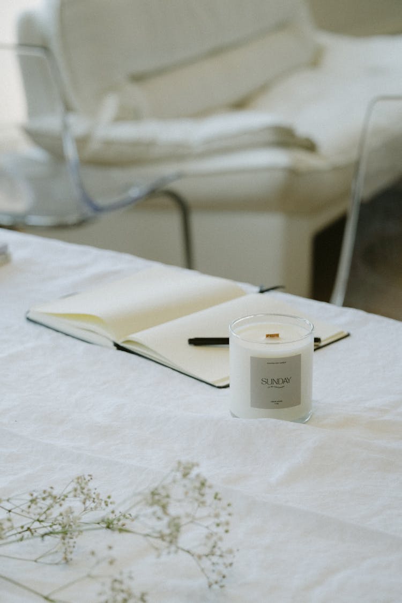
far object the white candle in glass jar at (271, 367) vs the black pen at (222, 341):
black pen
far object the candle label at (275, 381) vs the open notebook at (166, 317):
open notebook
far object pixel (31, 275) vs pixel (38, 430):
pixel (31, 275)
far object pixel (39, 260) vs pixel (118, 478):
pixel (39, 260)
